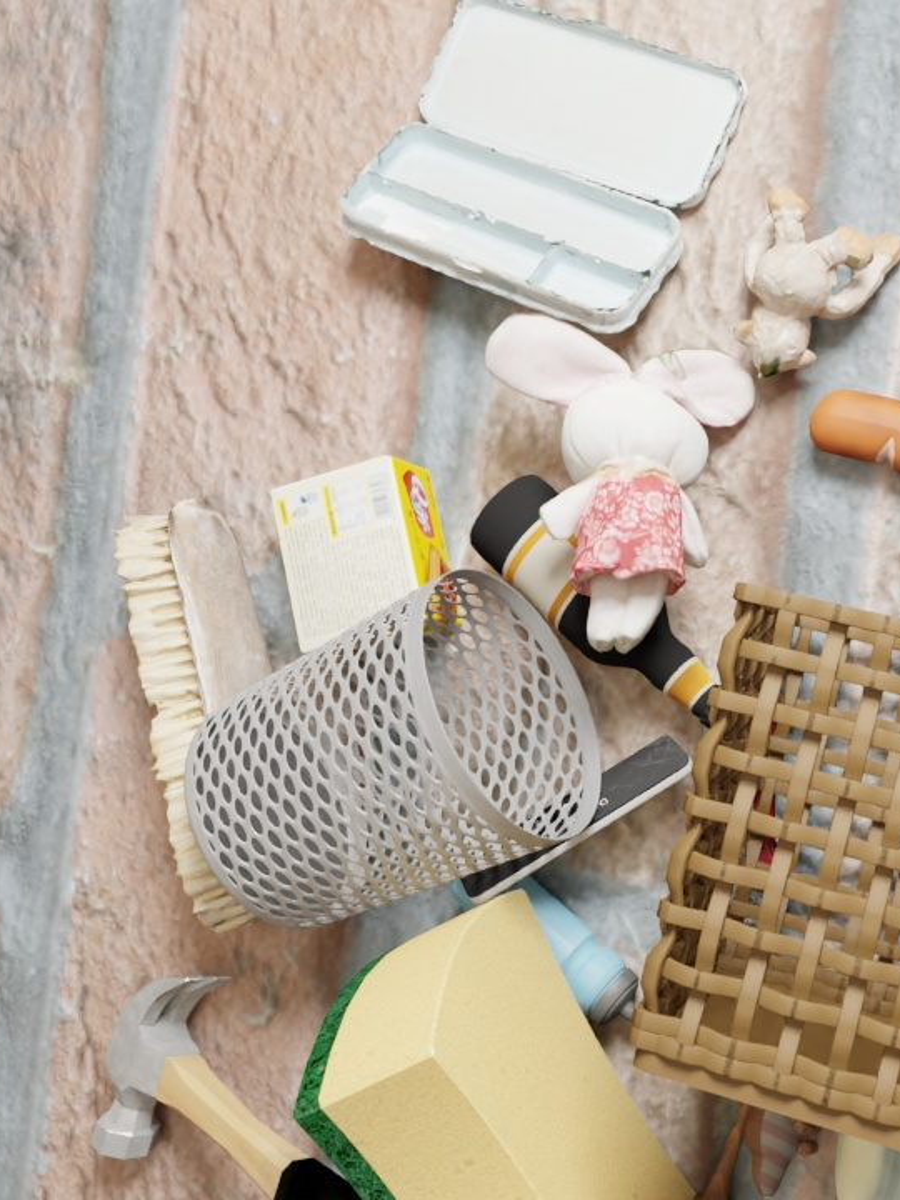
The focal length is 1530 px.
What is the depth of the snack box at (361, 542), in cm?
93.1
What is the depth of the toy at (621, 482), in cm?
84.5
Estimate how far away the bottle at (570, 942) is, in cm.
89.0
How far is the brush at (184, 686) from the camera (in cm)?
94.1
